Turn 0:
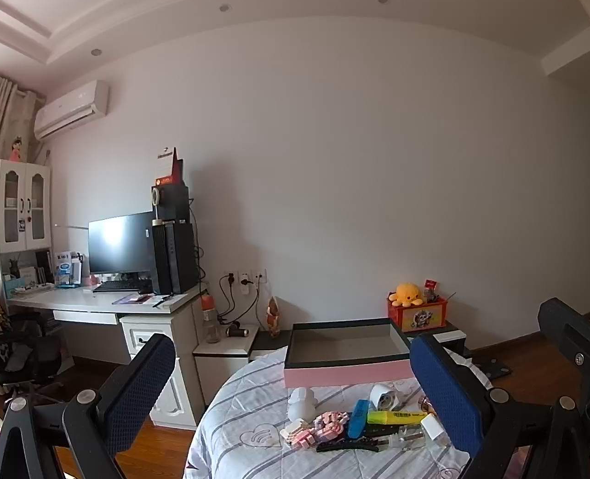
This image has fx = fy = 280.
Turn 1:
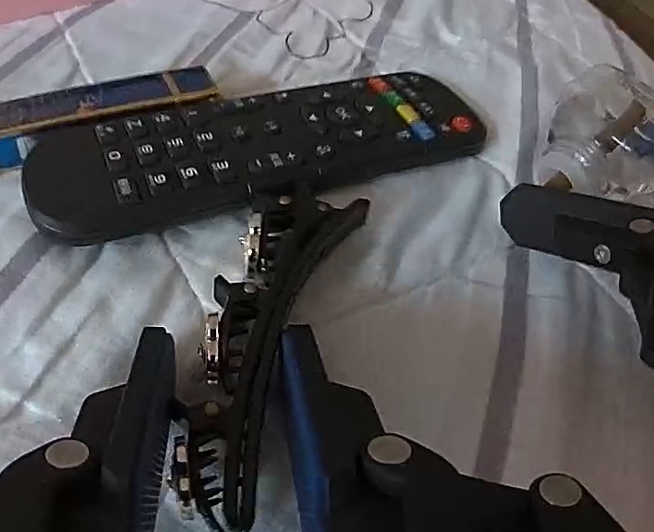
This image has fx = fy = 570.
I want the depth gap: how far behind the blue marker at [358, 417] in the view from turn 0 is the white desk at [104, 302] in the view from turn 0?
0.87 metres
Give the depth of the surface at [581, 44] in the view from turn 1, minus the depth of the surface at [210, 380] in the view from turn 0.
-1.05 metres
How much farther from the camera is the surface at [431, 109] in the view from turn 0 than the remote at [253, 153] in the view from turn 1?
1.46 metres
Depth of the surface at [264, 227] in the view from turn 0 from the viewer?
1.65 metres
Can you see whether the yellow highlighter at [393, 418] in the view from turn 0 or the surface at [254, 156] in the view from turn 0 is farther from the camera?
The surface at [254, 156] in the view from turn 0
